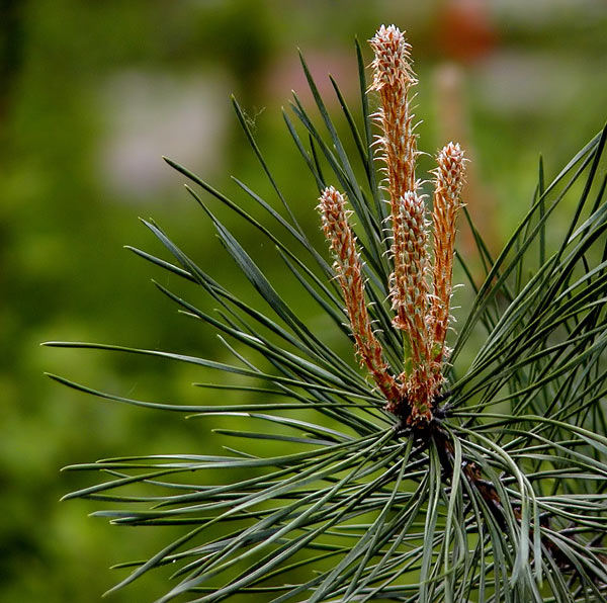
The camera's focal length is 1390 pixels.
Q: In this picture, how far from the camera is the scaly bud at (445, 242)?
A: Around 330mm.
